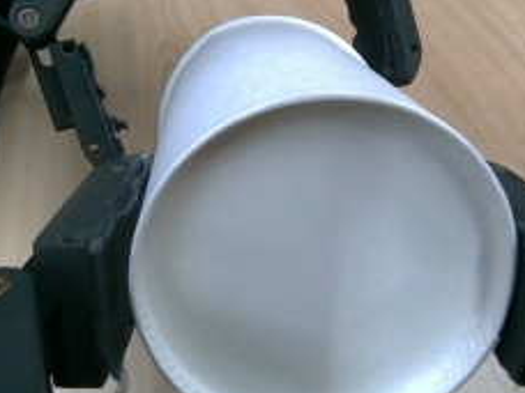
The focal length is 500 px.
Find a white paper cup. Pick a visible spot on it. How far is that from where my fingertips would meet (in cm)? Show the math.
Where the fingertips would meet: pixel (293, 201), depth ≈ 11.2 cm
White paper cup: pixel (321, 253), depth ≈ 7.2 cm
Ahead = object depth − fingertip depth = 7.2 − 11.2 = -4.0 cm
Right of the fingertips ≈ 0.1 cm
Down from the fingertips ≈ 0.5 cm
Total distance = √(ahead² + right² + down²) = √((-4.0)² + 0.1² + 0.5²) = 4.0 cm
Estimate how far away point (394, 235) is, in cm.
7.2
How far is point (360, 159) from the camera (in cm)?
6.9
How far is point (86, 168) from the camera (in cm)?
29.5
